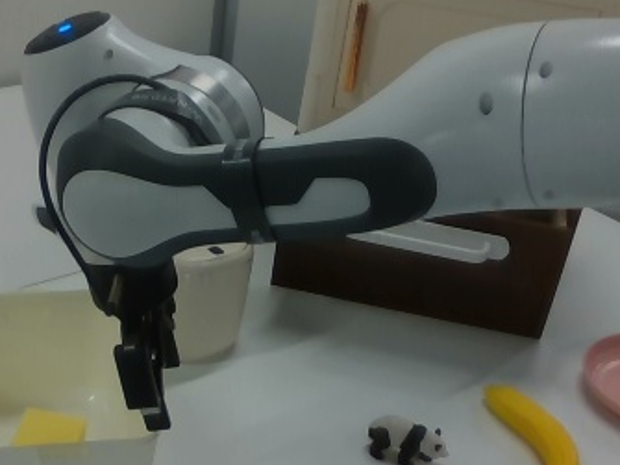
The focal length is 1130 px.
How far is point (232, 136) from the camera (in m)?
0.781
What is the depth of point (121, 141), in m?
0.720
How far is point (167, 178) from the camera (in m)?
0.707
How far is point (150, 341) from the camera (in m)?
0.940
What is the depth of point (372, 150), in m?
0.652
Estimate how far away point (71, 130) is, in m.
0.820
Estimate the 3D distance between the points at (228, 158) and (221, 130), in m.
0.088
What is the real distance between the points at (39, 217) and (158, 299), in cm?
12.5
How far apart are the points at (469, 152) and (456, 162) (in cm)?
0.9
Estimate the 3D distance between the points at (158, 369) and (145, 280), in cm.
8.3
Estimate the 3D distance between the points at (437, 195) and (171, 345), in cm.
41.7
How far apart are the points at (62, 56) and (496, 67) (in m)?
0.307
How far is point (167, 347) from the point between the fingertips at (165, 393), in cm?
4.7
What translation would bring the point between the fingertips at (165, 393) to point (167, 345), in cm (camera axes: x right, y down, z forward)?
0.1, -4.3, 2.1
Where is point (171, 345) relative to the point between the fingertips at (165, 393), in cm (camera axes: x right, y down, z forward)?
0.5, -4.3, 2.1
